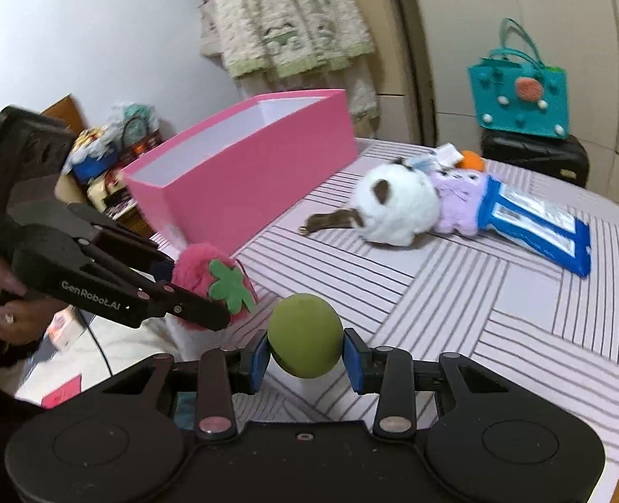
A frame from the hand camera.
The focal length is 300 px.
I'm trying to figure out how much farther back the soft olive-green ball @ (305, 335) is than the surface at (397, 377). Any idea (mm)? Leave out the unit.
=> 47
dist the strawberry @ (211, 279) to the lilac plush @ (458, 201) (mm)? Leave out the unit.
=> 225
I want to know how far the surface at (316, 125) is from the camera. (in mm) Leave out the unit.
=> 368
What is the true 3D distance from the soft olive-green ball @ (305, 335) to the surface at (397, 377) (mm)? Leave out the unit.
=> 54
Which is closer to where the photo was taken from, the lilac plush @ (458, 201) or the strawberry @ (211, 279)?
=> strawberry
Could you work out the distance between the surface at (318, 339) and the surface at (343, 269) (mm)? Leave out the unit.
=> 152
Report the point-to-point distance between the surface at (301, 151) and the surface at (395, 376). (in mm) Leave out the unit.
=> 326
